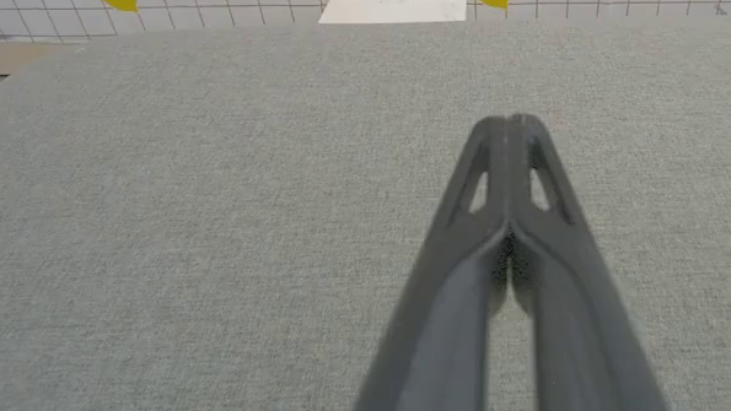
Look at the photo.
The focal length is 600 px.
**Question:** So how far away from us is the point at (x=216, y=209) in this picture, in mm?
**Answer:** around 304 millimeters

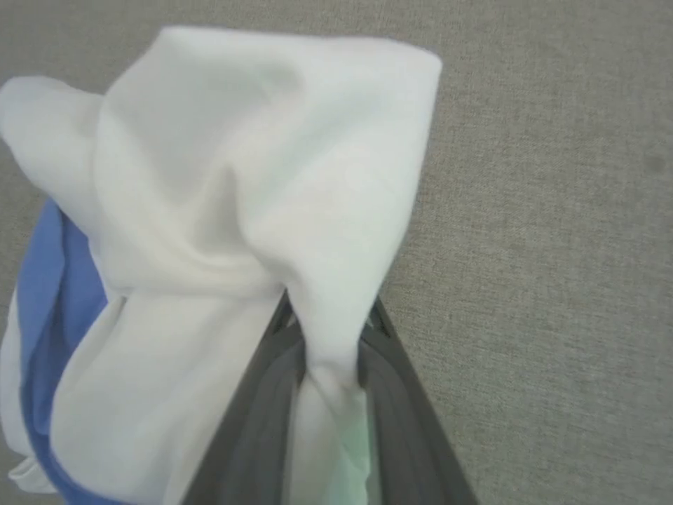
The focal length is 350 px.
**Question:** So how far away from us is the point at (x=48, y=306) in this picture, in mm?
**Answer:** around 109 millimeters

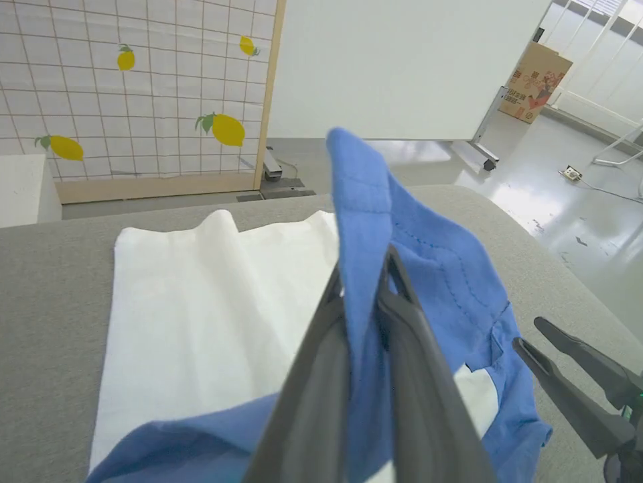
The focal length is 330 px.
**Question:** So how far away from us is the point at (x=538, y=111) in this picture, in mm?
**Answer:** around 2285 millimeters

